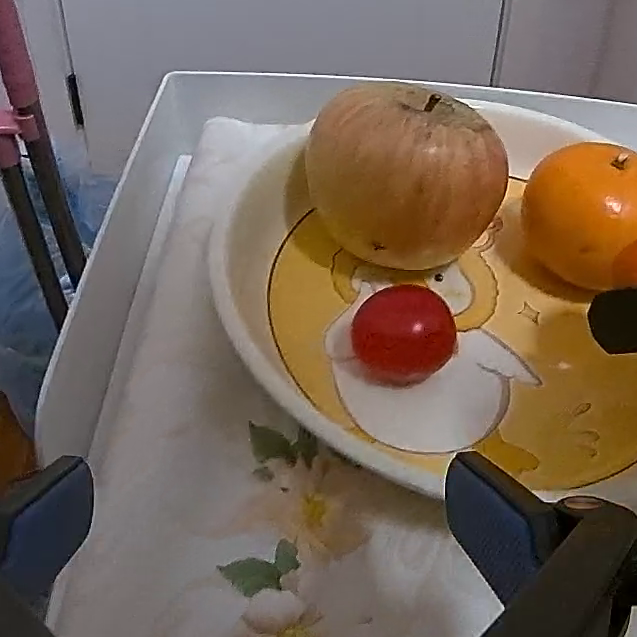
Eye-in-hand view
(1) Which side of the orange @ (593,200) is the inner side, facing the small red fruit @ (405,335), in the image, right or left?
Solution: left
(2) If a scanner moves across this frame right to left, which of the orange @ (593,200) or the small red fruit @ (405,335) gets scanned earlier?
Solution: the orange
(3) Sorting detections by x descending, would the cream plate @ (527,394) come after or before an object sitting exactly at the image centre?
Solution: before
